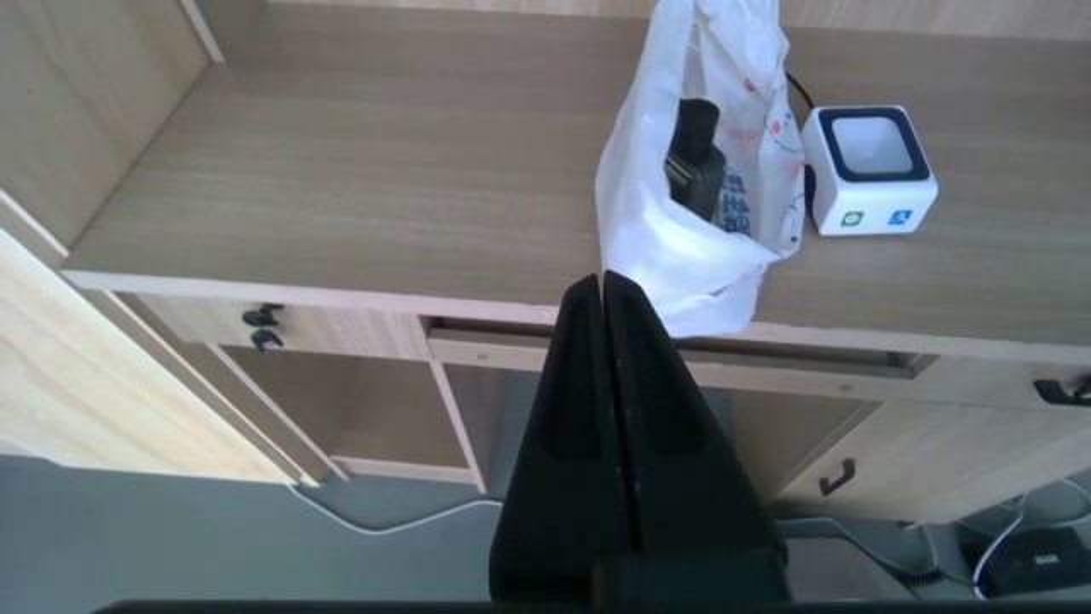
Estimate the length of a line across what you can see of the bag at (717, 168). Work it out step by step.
Actual size ≈ 19.1 cm
Edges: (597, 168), (803, 168)
Size in pixels = 803 − 597 = 206 px
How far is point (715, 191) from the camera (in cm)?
46.5
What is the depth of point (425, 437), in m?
1.07
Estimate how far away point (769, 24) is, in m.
0.55
